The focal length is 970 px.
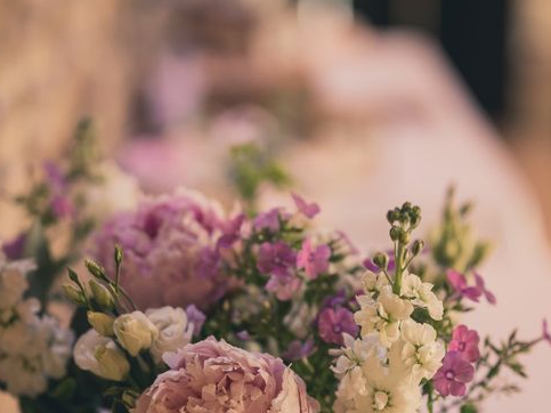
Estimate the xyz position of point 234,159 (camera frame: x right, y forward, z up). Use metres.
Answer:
(-0.05, 1.14, 0.06)

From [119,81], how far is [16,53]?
1123mm

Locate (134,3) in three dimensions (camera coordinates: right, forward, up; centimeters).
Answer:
(-43, 294, 61)

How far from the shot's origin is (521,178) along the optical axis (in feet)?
19.2

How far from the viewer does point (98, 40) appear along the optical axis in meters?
2.37

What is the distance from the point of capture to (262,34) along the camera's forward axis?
3.34m

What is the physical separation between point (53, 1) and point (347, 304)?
1.23m

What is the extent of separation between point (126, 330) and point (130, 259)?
14cm

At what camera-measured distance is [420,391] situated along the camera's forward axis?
673 millimetres

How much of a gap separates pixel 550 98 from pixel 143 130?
4.71m

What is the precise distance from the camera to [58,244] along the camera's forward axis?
1.46 meters

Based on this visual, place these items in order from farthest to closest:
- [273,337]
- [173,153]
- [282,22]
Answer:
[282,22], [173,153], [273,337]

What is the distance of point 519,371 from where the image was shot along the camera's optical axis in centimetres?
74

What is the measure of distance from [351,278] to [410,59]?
3211 millimetres

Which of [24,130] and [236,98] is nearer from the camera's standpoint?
[24,130]

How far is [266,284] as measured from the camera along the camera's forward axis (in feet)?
2.53

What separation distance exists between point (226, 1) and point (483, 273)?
1.82m

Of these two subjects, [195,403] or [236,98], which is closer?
[195,403]

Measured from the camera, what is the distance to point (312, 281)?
0.80m

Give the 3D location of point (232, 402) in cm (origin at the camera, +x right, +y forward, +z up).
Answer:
(-3, 63, -13)

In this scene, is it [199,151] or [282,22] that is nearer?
[199,151]

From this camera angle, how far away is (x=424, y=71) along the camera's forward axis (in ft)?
12.2

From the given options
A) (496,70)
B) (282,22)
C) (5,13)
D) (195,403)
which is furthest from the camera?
(496,70)
